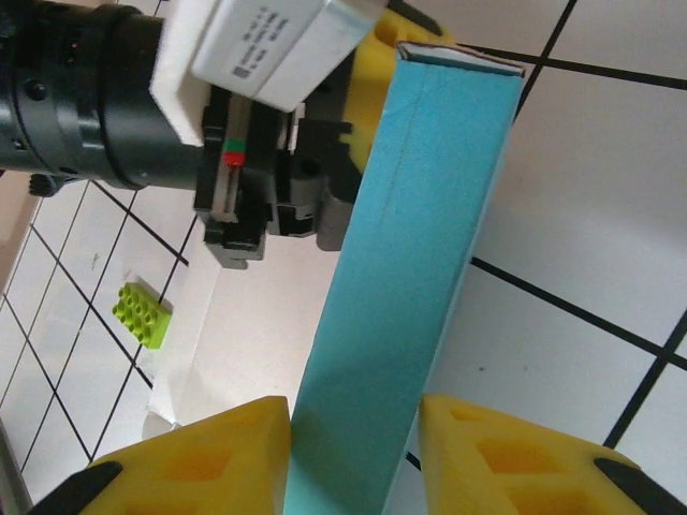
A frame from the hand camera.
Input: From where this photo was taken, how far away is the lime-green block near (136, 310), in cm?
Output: 34.0cm
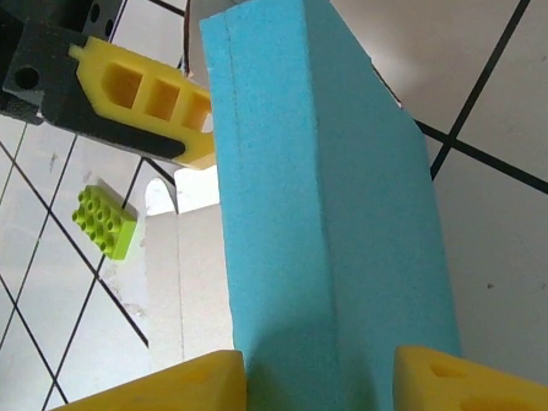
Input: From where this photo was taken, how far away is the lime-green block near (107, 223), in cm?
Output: 33.7cm
